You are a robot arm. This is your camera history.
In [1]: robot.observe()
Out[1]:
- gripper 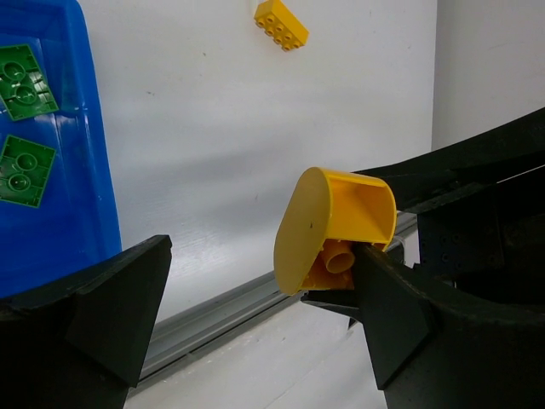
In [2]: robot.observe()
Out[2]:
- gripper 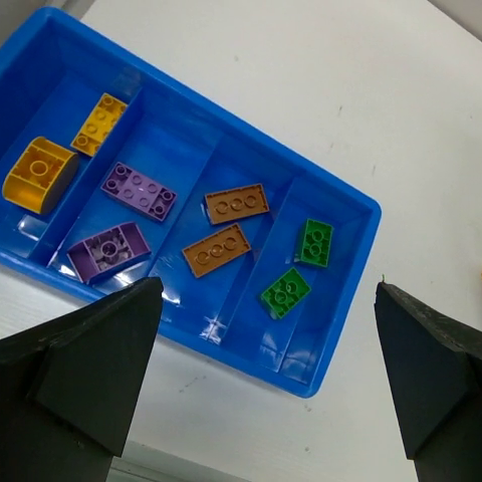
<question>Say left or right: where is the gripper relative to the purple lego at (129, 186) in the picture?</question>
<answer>right</answer>
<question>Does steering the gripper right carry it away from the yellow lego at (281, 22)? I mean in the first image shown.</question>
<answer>no</answer>
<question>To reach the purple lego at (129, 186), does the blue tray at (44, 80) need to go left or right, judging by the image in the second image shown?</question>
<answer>right</answer>
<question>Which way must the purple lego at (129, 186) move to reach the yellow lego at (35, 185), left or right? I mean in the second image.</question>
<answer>left</answer>
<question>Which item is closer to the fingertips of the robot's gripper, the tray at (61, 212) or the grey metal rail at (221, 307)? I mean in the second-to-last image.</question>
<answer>the tray</answer>
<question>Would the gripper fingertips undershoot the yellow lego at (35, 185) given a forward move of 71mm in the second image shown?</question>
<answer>yes</answer>
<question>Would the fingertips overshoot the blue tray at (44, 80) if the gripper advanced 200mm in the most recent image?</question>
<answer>no</answer>
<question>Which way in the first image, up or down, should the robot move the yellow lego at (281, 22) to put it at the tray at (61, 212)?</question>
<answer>down</answer>
